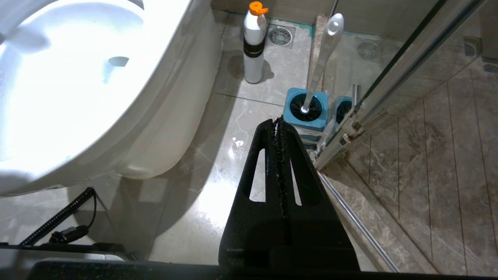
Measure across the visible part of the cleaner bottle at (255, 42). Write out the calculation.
Real span ≈ 5.6 cm
Edge pixels: (243, 41), (264, 43)
Apparent span = √((264 − 243)² + (43 − 41)²) = 21 px
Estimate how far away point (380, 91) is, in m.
0.338
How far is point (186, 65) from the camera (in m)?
0.560
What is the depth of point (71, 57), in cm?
52.9
